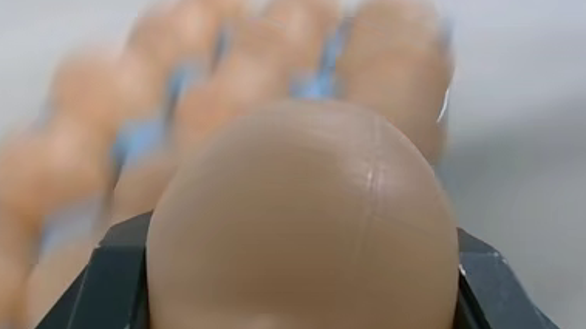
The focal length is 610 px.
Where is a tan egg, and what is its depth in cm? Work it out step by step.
Location: (303, 260)
Endpoints: (149, 289), (456, 289)
Size in the image = 456 - 149 = 307 px
Actual size ~ 3.6 cm
Depth = focal length * actual size / size in the image = 610 * 3.6 / 307 = 7.2 cm
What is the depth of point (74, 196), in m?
0.18
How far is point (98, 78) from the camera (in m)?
0.22
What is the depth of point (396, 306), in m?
0.07
